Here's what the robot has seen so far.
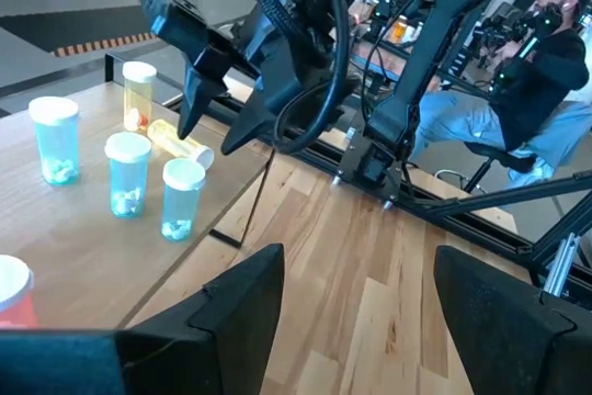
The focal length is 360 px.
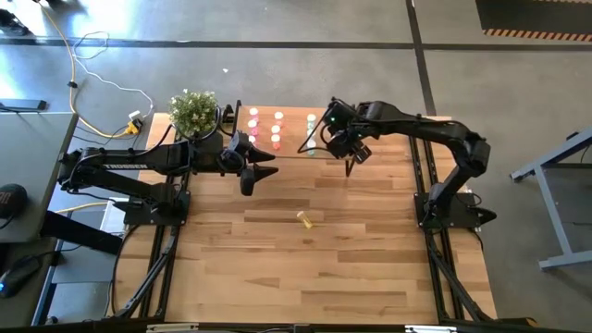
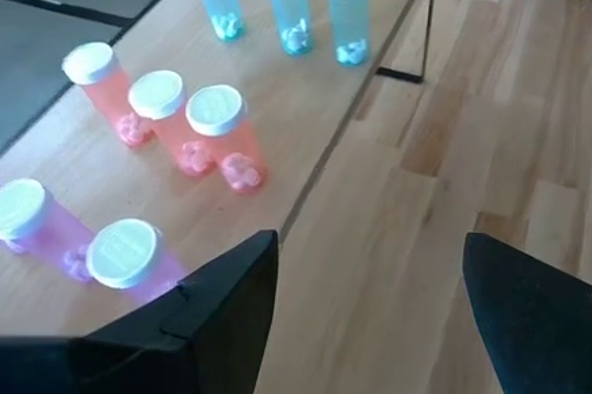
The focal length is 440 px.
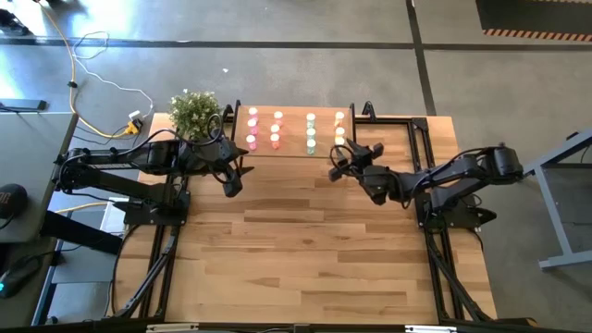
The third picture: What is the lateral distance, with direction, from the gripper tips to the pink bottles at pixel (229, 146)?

64 millimeters left

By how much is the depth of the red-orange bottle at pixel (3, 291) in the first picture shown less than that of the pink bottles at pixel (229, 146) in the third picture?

66 millimeters

